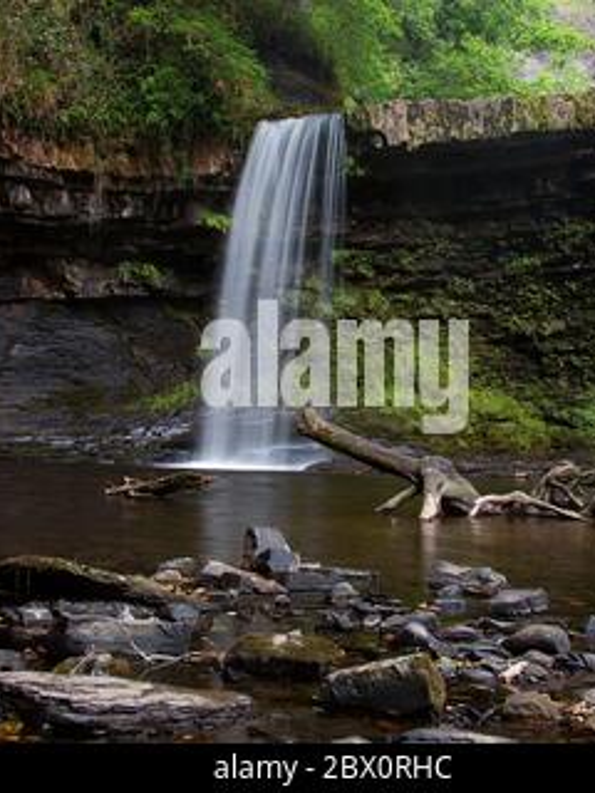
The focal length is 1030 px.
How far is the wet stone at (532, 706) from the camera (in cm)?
386.3
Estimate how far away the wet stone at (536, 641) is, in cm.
488.3
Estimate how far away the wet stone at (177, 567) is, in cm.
685.9
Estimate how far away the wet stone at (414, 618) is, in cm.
538.1
